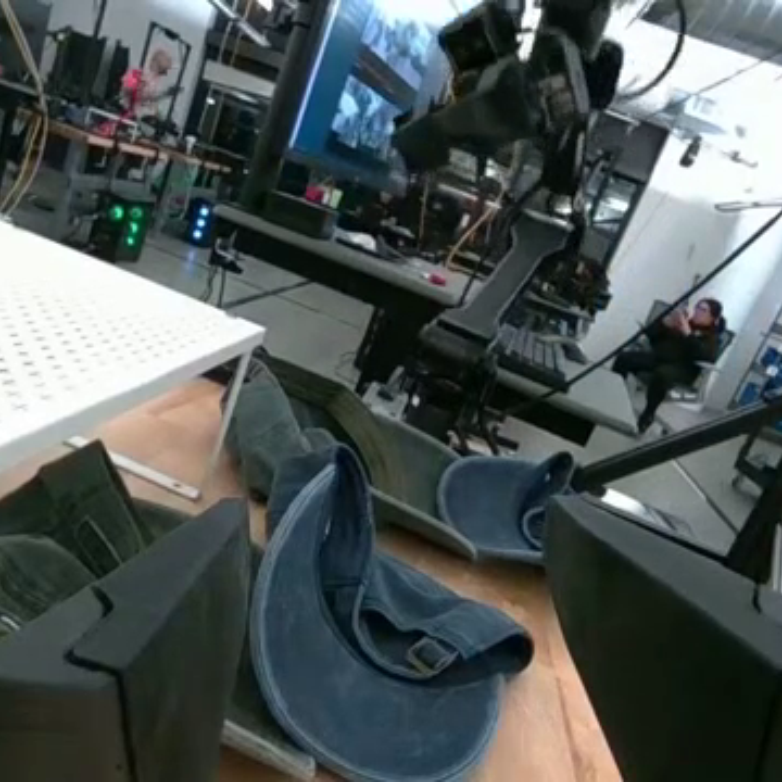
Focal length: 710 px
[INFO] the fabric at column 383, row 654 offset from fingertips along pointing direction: 22 cm
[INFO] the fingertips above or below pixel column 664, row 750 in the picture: above
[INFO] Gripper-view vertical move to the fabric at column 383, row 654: down
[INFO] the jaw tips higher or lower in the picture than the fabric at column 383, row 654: higher
